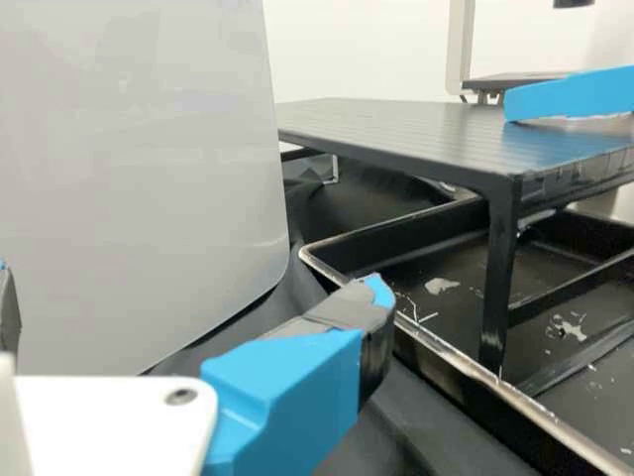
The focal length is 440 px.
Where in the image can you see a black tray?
(416, 328)

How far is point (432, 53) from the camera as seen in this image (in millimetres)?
900

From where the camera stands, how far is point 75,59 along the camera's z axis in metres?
0.254

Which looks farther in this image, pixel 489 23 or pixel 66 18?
pixel 489 23

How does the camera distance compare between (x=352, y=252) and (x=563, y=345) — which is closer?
(x=563, y=345)

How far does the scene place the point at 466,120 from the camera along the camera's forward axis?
0.408 m

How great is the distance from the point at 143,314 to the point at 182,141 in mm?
128

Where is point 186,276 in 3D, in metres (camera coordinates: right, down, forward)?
(-0.100, 0.028, 0.346)

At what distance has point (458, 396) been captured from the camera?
276 mm

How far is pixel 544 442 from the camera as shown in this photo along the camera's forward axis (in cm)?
22.1

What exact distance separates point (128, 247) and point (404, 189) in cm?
52.3

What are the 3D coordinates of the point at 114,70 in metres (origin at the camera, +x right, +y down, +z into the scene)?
(-0.122, -0.102, 0.272)

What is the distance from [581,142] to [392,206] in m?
0.424

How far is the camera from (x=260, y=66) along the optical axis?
369mm

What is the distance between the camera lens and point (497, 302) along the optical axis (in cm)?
24.1

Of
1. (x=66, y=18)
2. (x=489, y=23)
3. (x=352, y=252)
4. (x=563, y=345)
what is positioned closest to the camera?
(x=66, y=18)

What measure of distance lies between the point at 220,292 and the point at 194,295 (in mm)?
27

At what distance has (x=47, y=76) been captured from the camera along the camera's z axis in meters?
0.244
